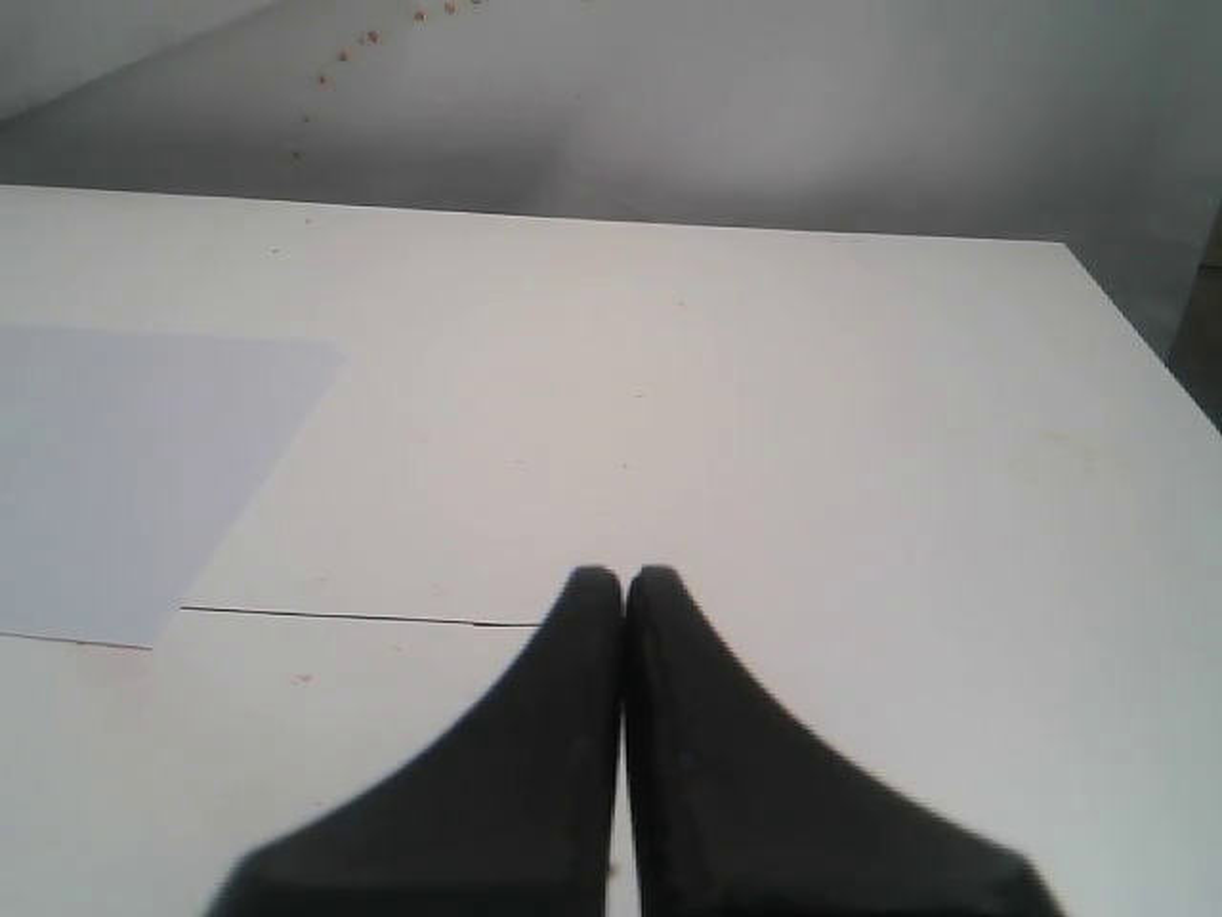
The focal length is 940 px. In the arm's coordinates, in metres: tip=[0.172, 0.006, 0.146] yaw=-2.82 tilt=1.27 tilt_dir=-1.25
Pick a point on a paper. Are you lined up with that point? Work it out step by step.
Paper: at (138, 438)
Where the gripper would land, going straight down: below the picture
Error right in the picture ≈ -0.209 m
Error up in the picture ≈ 0.267 m
Picture right, in the arm's axes = (cos(yaw), sin(yaw)) = (cos(-2.82), sin(-2.82)) = (-0.949, -0.316)
Picture up, in the arm's axes = (-sin(yaw), cos(yaw)) = (0.316, -0.949)
Move = error right * picture right + error up * picture up = -0.209 * (-0.949, -0.316) + 0.267 * (0.316, -0.949) = (0.283, -0.187) m
New position = tip + move = (0.172, 0.006) + (0.283, -0.187) = (0.455, -0.181) m
Length of the move = sqrt(0.283^2 + (-0.187)^2) = 0.339 m
Lined up (within 0.02 m)? 0.339 >= 0.02, so no
